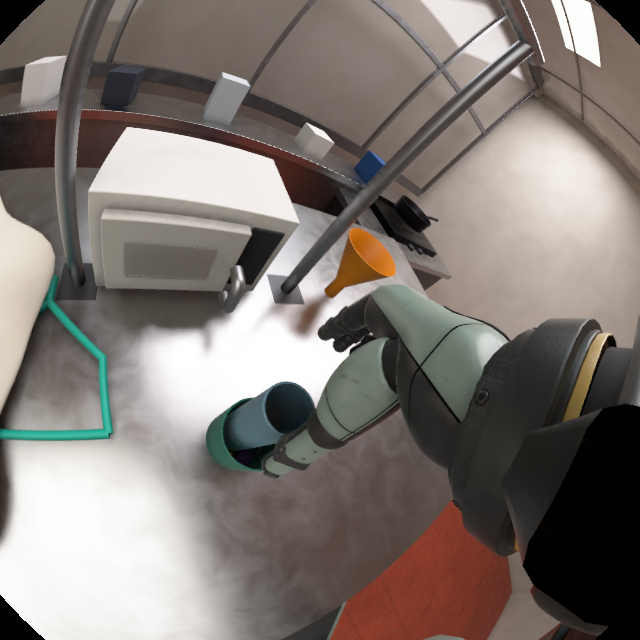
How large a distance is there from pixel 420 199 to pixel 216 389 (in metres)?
3.329

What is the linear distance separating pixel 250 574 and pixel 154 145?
0.559 meters

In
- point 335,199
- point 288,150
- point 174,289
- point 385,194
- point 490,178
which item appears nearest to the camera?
point 174,289

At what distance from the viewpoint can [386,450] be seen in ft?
1.350

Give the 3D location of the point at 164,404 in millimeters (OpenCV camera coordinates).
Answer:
(-187, 102, 254)

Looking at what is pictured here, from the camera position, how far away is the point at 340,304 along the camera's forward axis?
54.4 centimetres

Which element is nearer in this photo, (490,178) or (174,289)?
(174,289)

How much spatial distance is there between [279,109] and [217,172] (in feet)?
5.323

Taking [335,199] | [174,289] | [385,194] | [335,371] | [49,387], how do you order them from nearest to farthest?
[335,371] → [49,387] → [174,289] → [335,199] → [385,194]

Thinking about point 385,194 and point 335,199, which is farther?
point 385,194

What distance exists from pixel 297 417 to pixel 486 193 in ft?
10.137

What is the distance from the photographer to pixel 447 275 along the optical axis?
1.635 metres

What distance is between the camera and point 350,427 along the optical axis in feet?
0.311

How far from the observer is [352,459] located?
364 mm

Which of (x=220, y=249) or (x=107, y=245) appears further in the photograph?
(x=220, y=249)

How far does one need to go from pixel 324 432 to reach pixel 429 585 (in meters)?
2.260

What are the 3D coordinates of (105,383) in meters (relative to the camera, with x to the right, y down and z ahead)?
(-0.245, 0.072, 0.211)

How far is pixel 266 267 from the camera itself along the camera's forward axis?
0.376 meters

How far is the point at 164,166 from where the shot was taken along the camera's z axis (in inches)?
8.81

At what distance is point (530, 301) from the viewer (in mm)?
1901

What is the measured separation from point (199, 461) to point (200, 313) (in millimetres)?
206

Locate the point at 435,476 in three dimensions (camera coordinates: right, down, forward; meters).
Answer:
(0.254, 0.344, 0.445)

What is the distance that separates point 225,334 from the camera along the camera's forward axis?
0.353 m
